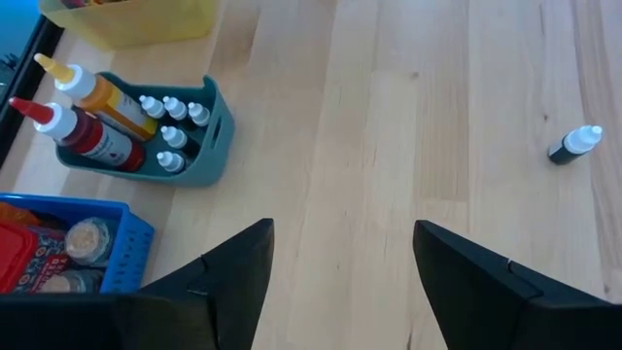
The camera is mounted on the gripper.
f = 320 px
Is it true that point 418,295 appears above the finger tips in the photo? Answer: No.
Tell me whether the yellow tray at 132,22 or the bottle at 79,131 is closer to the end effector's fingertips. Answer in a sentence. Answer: When the yellow tray at 132,22 and the bottle at 79,131 are compared by distance to the fingertips, the closer is the bottle.
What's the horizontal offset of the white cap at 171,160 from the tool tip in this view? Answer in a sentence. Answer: Taken left-right from the claw, the white cap at 171,160 is located 141 millimetres left.
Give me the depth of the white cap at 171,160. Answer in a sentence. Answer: The white cap at 171,160 appears at a camera distance of 288 millimetres.
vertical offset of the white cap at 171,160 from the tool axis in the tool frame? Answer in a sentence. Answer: The gripper's vertical error to the white cap at 171,160, expressed in its own frame, is 28 millimetres down.
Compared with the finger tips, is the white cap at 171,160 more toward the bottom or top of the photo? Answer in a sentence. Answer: The white cap at 171,160 is nearer the top of the photo than the finger tips.
